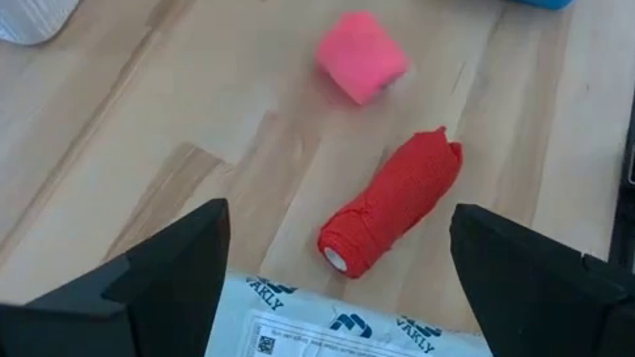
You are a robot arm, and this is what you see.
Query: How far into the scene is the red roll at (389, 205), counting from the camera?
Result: 302 millimetres.
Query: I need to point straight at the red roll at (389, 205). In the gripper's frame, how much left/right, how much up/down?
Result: Go 51 millimetres right and 89 millimetres down.
